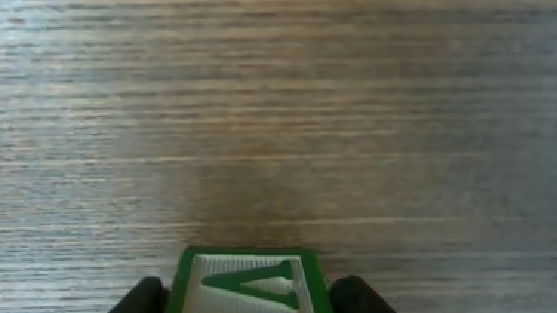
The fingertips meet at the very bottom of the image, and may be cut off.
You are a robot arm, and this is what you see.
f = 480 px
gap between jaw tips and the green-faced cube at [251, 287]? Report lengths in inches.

0.3 inches

